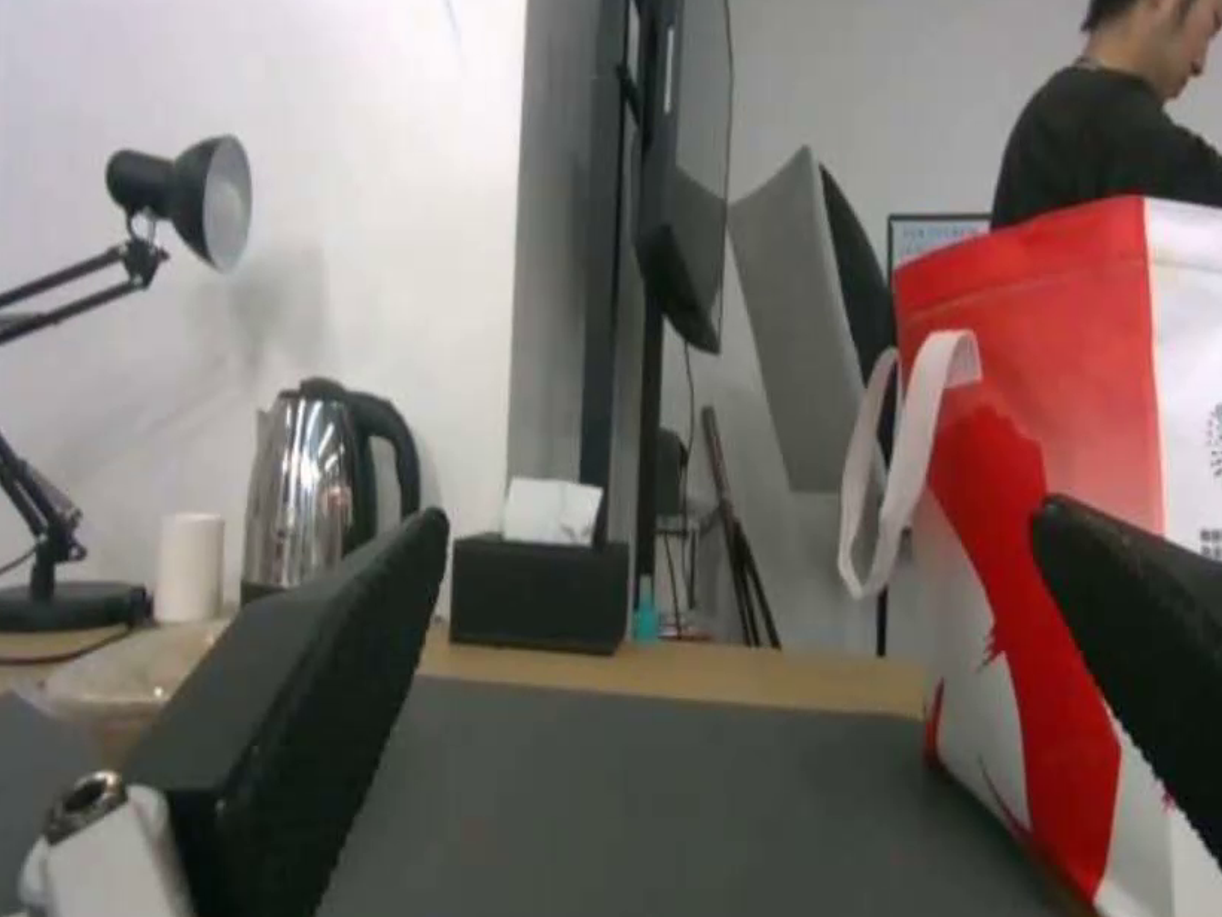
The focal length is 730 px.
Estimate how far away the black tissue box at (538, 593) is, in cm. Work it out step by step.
Actual span ≈ 20.8 cm
Edges: (453, 588), (629, 599)
Span in pixels = √((629 − 453)² + (599 − 588)²) = 176 px
Distance from the camera = focal length × actual span / span in pixels = 730 × 20.8 / 176 = 86.3 cm
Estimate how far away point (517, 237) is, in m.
0.984
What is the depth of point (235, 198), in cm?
86.8
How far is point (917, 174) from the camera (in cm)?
314.5
